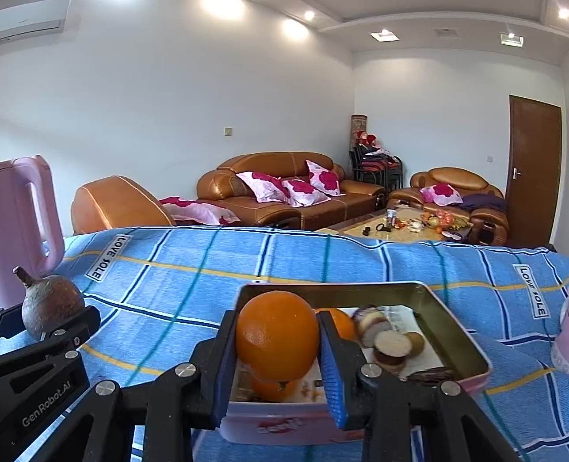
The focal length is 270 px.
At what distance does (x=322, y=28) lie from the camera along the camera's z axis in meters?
3.161

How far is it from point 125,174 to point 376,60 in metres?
4.151

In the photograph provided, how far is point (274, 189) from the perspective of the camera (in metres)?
2.279

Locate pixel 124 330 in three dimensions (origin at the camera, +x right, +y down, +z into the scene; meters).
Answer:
(-0.174, 0.106, 0.245)

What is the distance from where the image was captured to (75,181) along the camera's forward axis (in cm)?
164.8

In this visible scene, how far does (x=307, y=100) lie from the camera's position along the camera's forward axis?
3360 mm

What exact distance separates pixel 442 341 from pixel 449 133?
414.0 centimetres

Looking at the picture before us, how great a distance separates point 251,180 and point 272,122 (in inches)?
42.89

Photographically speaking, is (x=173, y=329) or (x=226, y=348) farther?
(x=173, y=329)

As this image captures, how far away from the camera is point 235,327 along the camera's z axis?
0.348 ft

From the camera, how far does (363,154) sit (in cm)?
374.6

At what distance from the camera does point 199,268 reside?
334mm

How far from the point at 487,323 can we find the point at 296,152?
3080 mm

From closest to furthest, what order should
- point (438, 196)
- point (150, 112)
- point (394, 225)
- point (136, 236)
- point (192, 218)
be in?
point (136, 236) < point (192, 218) < point (394, 225) < point (150, 112) < point (438, 196)

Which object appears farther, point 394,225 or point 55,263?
point 394,225

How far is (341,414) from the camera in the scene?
2.54 inches

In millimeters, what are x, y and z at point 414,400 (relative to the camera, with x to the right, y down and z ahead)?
(40, 50, 63)

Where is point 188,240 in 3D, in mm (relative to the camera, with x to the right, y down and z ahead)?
(-137, 13, 371)

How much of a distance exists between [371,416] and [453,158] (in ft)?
13.905

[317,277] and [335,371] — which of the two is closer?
[335,371]

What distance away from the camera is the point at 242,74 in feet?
8.464

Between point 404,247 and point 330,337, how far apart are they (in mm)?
285

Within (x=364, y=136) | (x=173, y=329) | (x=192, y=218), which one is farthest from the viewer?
(x=364, y=136)
